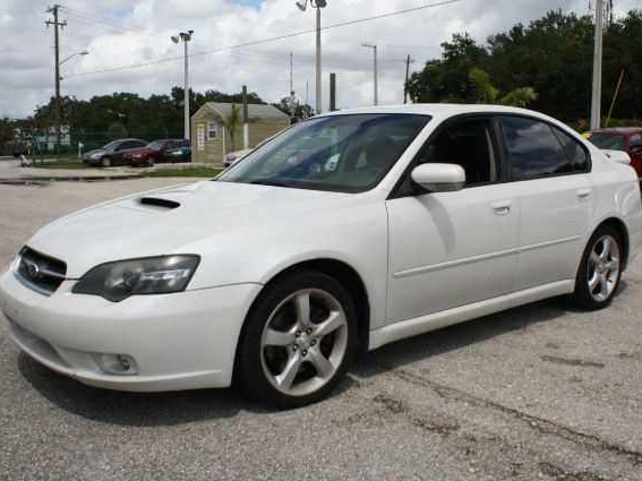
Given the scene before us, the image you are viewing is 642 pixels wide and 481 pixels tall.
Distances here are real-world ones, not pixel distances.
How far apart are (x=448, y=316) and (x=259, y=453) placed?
165 centimetres

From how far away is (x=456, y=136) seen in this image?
4.43 m

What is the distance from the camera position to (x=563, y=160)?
5.14 meters

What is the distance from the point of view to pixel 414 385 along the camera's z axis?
12.6 feet

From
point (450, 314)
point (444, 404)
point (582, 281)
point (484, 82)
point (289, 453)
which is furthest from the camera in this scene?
point (484, 82)

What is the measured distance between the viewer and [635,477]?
2.84 m

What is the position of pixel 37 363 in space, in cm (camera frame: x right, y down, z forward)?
(-167, 73, 410)

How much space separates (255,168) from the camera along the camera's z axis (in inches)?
186

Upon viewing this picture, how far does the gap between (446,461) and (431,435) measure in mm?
251

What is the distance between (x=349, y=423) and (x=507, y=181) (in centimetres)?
209

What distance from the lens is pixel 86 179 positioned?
80.2 feet

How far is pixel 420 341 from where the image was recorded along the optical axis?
4691 mm

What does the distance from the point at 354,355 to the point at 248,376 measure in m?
0.94

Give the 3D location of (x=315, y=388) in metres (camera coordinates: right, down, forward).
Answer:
(-0.03, 0.76, 3.55)

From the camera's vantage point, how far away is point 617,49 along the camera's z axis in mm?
40298

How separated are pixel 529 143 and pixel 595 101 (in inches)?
727

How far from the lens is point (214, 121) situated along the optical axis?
4279cm

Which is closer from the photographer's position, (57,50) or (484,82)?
(484,82)

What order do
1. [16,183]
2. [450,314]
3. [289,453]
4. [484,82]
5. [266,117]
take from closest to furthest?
[289,453]
[450,314]
[16,183]
[484,82]
[266,117]

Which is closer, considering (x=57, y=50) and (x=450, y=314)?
(x=450, y=314)

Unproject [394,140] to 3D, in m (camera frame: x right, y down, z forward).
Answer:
(0.45, -0.61, 4.23)

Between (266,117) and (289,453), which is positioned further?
(266,117)

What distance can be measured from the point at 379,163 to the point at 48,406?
2.24 meters
